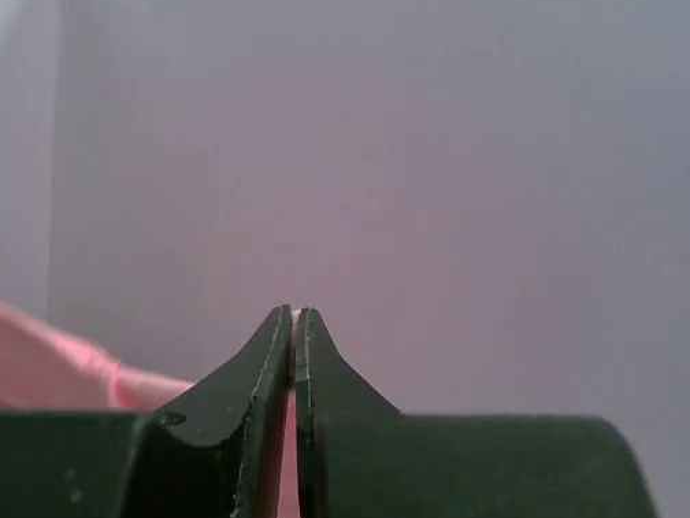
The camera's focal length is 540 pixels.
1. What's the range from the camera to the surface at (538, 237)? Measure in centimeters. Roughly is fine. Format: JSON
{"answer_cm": 69}
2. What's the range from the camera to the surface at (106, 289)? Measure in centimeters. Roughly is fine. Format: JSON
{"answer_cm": 101}
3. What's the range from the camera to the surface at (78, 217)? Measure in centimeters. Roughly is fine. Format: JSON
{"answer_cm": 99}
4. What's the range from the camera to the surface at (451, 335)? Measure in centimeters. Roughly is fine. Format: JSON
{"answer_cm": 77}
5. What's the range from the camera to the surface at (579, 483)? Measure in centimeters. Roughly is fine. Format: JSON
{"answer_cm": 3}
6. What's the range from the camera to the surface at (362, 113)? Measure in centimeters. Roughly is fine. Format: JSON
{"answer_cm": 74}
